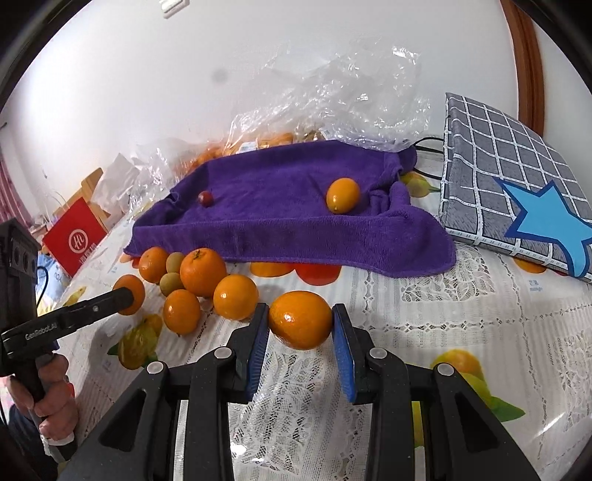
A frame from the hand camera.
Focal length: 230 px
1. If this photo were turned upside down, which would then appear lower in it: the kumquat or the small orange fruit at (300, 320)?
the kumquat
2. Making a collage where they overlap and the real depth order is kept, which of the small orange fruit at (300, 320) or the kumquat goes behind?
the kumquat
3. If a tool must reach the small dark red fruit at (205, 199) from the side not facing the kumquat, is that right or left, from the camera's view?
left
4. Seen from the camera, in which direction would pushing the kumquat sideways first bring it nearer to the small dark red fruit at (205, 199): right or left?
left
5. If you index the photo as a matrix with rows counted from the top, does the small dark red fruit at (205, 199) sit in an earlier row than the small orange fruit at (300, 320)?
yes
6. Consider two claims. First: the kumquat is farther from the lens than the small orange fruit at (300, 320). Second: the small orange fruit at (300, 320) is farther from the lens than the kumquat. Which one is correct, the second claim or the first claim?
the first claim
